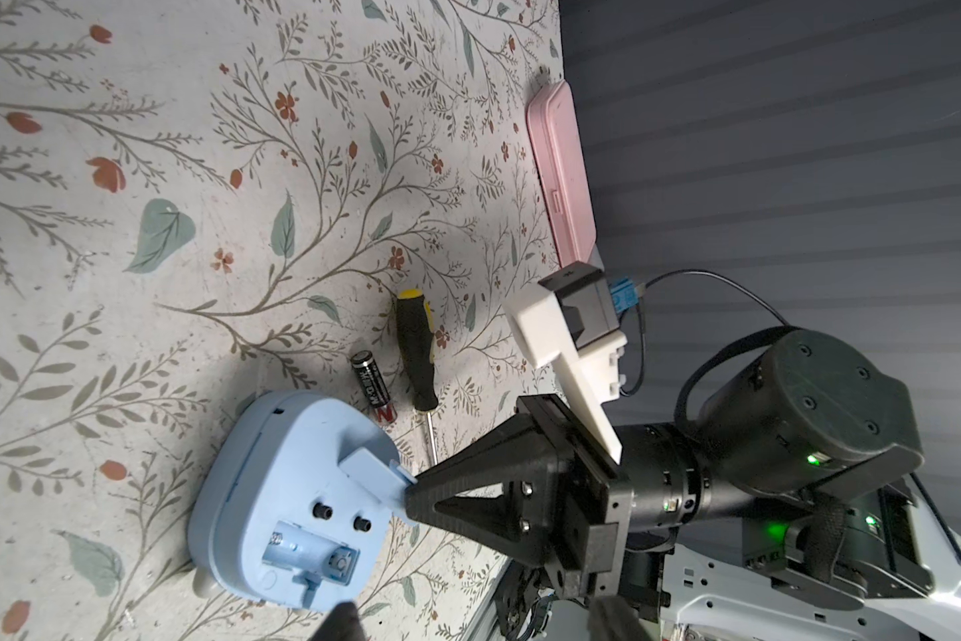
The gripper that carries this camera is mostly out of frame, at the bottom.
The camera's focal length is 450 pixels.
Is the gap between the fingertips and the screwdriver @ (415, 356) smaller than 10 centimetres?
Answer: No
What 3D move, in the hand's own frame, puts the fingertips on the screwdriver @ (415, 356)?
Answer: Left by 3.8 centimetres, then down by 4.1 centimetres, then forward by 21.1 centimetres
